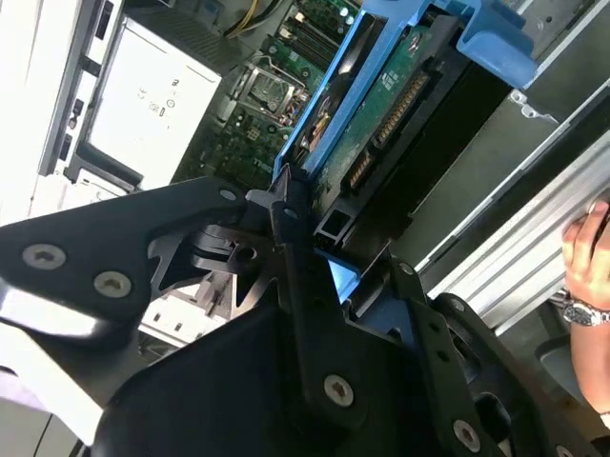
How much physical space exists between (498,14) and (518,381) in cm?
9.2

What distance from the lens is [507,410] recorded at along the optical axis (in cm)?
9.0

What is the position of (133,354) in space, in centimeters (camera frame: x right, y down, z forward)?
(-3.0, 2.3, 6.8)

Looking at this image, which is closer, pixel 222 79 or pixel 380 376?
pixel 380 376

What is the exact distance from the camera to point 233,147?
0.46 m

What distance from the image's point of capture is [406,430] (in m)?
0.07

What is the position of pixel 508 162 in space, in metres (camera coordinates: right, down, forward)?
(0.182, -0.057, 0.333)

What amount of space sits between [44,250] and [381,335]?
73 mm

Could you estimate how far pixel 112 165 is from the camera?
0.33m

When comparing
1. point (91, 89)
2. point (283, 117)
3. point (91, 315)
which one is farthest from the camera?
point (283, 117)

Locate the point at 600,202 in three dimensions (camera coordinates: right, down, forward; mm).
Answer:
(373, -31, 469)

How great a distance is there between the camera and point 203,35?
1.150 ft

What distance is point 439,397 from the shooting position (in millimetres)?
72

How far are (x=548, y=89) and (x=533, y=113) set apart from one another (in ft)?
0.06

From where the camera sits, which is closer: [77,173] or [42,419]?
[77,173]

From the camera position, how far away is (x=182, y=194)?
0.10 meters

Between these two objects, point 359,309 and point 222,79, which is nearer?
point 359,309

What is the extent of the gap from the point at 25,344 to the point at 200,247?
0.05m

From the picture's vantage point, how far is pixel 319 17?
380 millimetres

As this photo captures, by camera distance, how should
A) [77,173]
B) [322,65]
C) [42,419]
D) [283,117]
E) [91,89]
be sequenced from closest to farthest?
[91,89], [77,173], [322,65], [283,117], [42,419]

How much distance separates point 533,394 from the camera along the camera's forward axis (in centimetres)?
9.0

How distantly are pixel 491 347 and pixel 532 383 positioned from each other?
0.040 feet

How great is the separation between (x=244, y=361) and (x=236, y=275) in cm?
4.5
